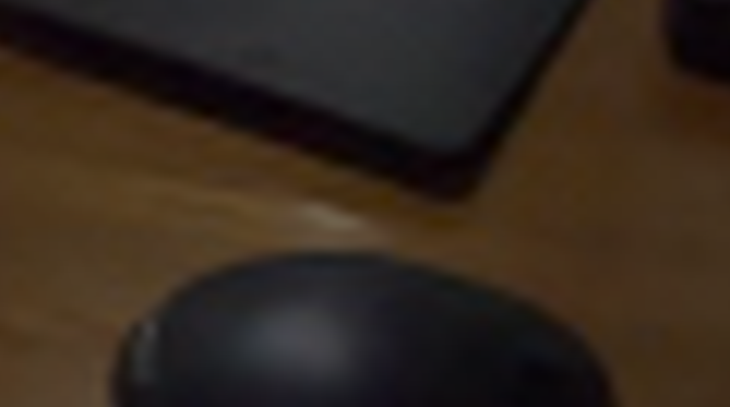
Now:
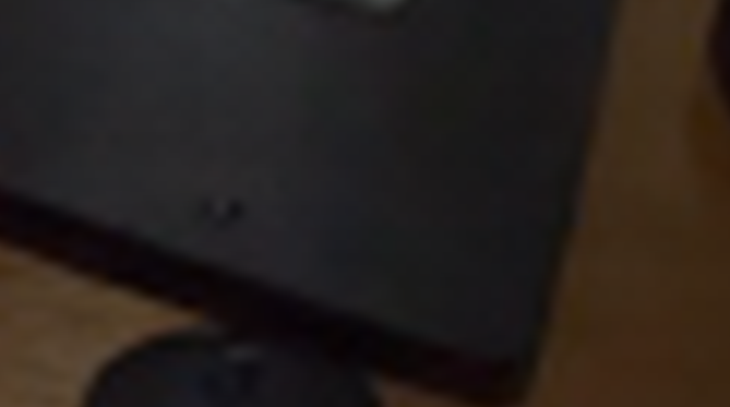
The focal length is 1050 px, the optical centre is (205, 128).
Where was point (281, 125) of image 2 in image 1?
[310, 19]
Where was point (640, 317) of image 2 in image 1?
[569, 163]
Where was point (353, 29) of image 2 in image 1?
out of view
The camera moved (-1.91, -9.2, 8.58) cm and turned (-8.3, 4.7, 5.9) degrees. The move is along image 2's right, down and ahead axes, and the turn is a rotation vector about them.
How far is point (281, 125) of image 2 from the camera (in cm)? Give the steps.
Same point in image 1: (310, 19)
Lens distortion: small
With the camera's turn undone = (310, 19) rotated by (8.3, -4.7, -5.9) degrees = (205, -143)
Parallax in y = -143 − 125 = -268 px
Pixels from centre = -143 − 128 = -271 px
Depth = (focal length × move down − pixels from centre × move ahead) / parallax = (1050 × (-9.2) − (-271) × 8.58) / (-268) = (-9660 − (-2325.18)) / (-268) = -7334.82 / (-268) = 27.4 cm
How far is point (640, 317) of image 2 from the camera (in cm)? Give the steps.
Same point in image 1: (569, 163)
Lens distortion: too large to triangulate
Depth by eye ≈ 23.8 cm
